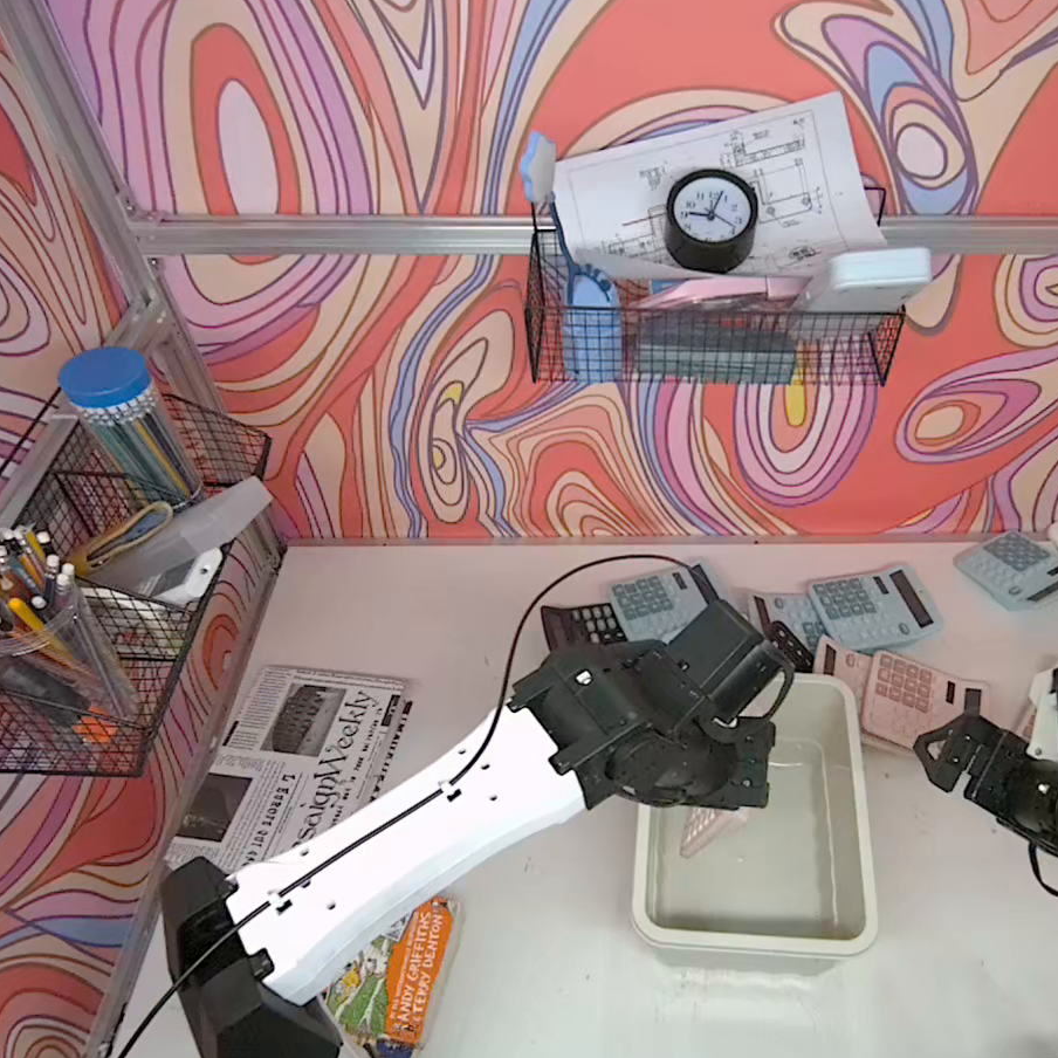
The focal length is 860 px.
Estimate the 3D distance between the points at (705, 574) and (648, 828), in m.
0.443
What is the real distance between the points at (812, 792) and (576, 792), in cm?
56.4
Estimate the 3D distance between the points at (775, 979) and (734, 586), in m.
0.520
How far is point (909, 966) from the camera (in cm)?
85.7
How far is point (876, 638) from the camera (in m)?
1.080
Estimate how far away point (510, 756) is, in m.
0.461
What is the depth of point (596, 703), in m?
0.476
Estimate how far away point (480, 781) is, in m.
0.456
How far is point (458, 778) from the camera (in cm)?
45.2
